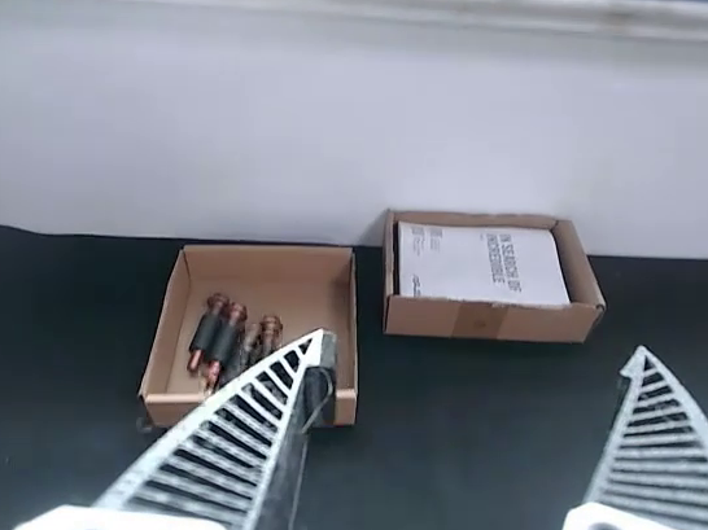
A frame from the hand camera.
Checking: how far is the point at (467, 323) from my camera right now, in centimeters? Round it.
around 52 centimeters
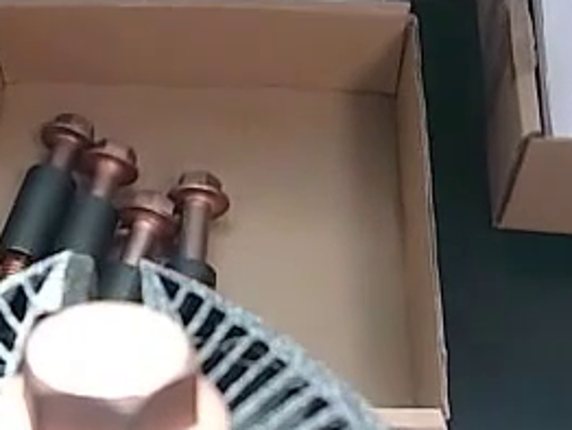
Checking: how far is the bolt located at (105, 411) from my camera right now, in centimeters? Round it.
around 9 centimeters
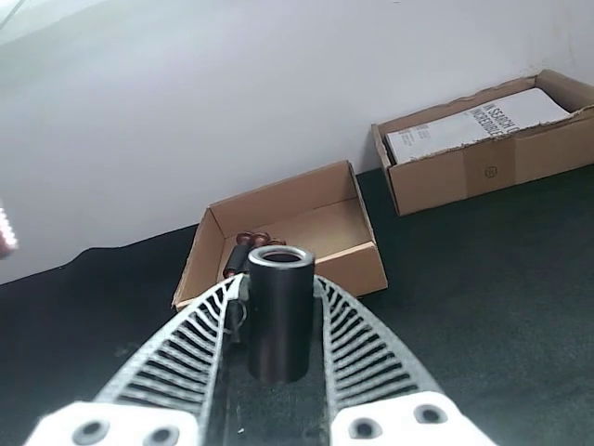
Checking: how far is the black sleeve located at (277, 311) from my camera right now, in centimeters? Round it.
around 12 centimeters
